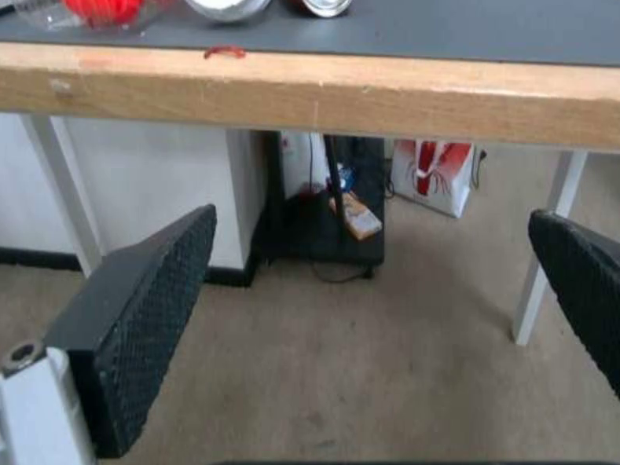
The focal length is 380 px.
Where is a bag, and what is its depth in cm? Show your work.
Pixel: (430, 169)
Edge pixels: (391, 171), (469, 181)
Size in pixels = √((469 − 391)² + (181 − 171)²) = 79 px
Actual size ≈ 29.2 cm
Depth = focal length × actual size / size in pixels = 380 × 29.2 / 79 = 140.5 cm
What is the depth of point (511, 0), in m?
0.33
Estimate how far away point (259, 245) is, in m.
1.19
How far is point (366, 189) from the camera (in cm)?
140.1
